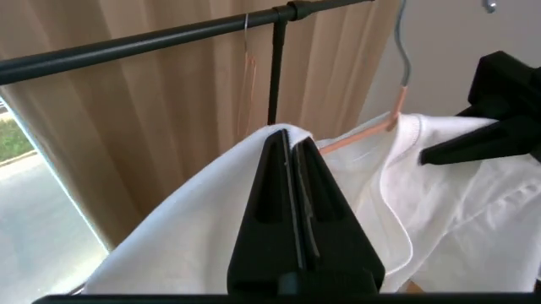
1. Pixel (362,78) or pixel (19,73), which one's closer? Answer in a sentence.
Between pixel (19,73) and pixel (362,78), the one closer to the camera is pixel (19,73).
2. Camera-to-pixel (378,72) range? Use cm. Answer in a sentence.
Seen from the camera, pixel (378,72) lies at a depth of 143.1 cm.
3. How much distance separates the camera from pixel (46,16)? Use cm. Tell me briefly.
The camera's distance to pixel (46,16) comes out to 45.4 cm.
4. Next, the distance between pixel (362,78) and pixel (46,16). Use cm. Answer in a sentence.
The actual distance between pixel (362,78) and pixel (46,16) is close to 125.5 cm.
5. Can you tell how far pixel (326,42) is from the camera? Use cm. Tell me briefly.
The picture puts pixel (326,42) at a depth of 103.4 cm.
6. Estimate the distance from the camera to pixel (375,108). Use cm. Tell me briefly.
Pixel (375,108) is at a depth of 153.4 cm.
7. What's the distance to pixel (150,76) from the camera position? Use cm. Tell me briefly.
In camera coordinates, pixel (150,76) has a depth of 63.7 cm.
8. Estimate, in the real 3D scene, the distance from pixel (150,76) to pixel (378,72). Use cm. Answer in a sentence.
A straight line from pixel (150,76) to pixel (378,72) would be 117.9 cm long.
